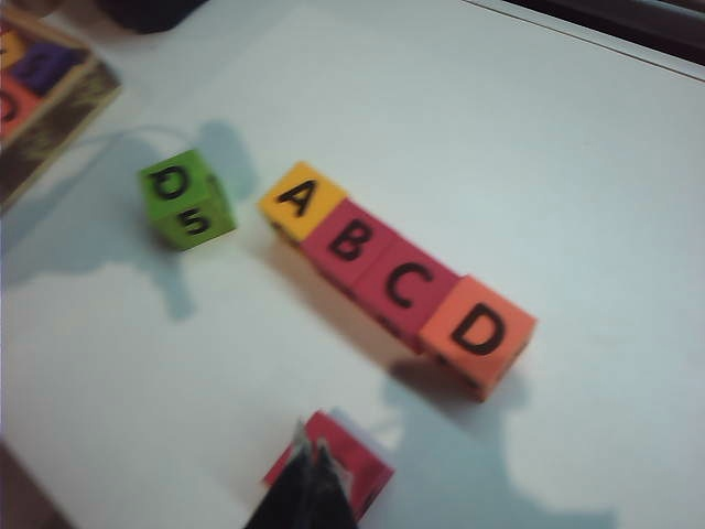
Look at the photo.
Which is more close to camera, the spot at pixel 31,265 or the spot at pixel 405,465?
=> The spot at pixel 405,465
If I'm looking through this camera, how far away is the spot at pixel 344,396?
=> Roughly 13.6 inches
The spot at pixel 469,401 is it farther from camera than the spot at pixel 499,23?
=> Nope
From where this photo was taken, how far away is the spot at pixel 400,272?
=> Roughly 12.7 inches
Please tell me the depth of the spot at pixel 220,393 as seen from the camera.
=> Roughly 14.3 inches
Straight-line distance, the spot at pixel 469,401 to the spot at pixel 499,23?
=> Roughly 13.5 inches
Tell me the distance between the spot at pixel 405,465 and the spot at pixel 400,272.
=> Roughly 4.8 inches
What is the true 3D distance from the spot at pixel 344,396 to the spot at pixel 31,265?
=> Roughly 12.1 inches
